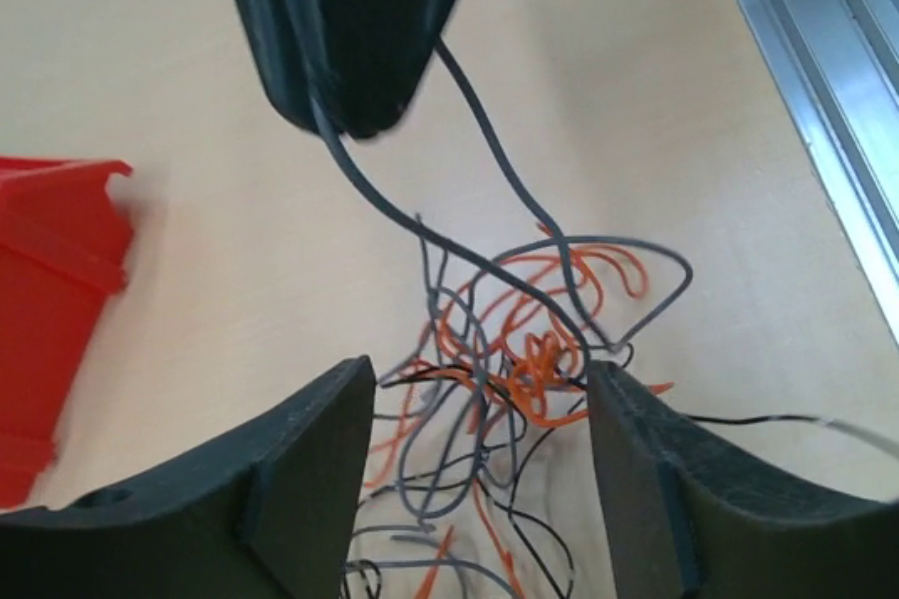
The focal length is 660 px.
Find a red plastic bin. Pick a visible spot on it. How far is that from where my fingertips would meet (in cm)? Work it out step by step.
Where the fingertips would meet: pixel (478, 371), depth ~ 14.9 cm
Red plastic bin: pixel (47, 240), depth ~ 29.4 cm
Forward = object depth - fingertip depth = 29.4 - 14.9 = 14.5 cm
Right of the fingertips ~ -20.1 cm
Down from the fingertips ~ -4.3 cm
Total distance = sqrt(forward**2 + right**2 + down**2) = sqrt(14.5**2 + (-20.1)**2 + (-4.3)**2) = 25.2 cm
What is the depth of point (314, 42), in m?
0.083
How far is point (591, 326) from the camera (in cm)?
26.5
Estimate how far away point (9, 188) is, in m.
0.276
